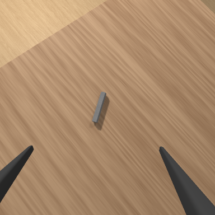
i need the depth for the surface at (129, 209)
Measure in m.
Approx. 0.186 meters.
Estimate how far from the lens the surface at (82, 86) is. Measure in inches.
Approx. 8.4 inches.
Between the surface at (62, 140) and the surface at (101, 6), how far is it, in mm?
Approx. 254 millimeters.
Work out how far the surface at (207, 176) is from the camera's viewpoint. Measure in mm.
Approx. 206 millimeters.
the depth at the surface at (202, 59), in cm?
Approx. 24.6 centimeters.
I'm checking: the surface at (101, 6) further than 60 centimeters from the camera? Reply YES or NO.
NO.
